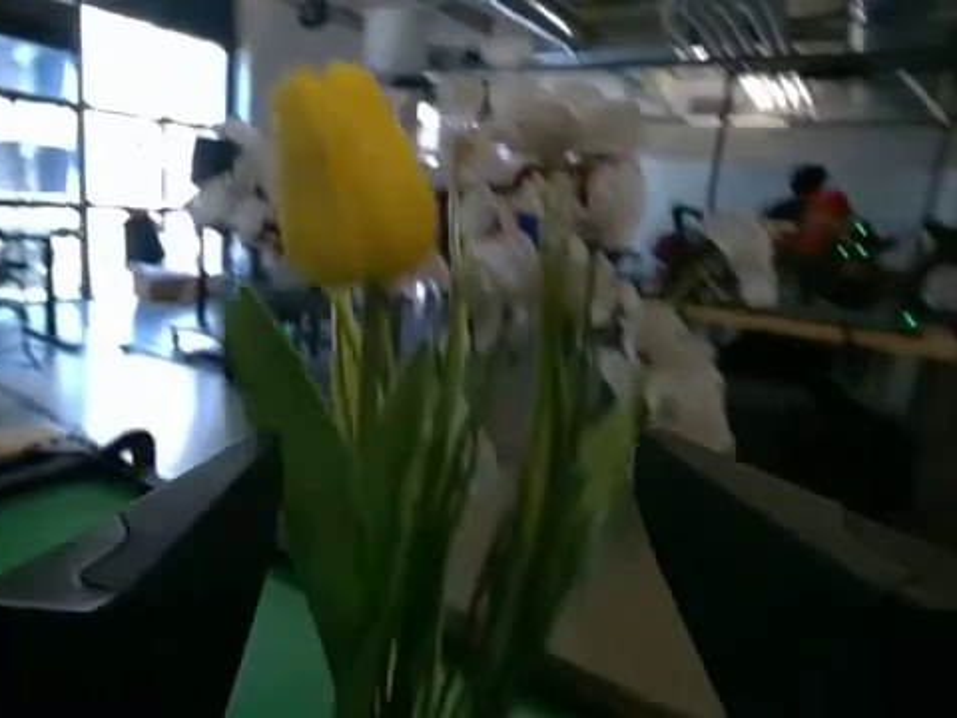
Straight-line range from the fingertips to the yellow tulip located at column 351, row 178: 0.07 meters.
